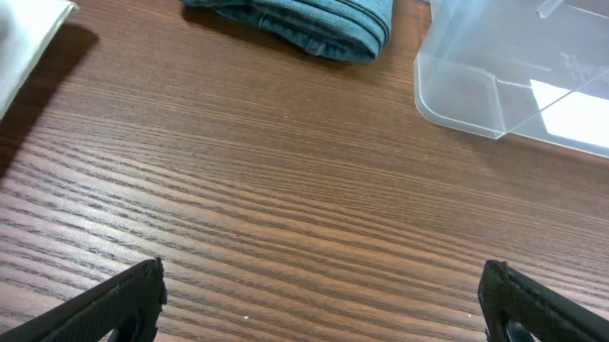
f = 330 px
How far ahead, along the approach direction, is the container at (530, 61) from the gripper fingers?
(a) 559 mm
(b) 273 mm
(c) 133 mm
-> c
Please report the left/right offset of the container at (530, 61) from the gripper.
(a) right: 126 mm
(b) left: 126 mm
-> a
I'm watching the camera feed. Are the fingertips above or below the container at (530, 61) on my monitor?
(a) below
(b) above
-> a
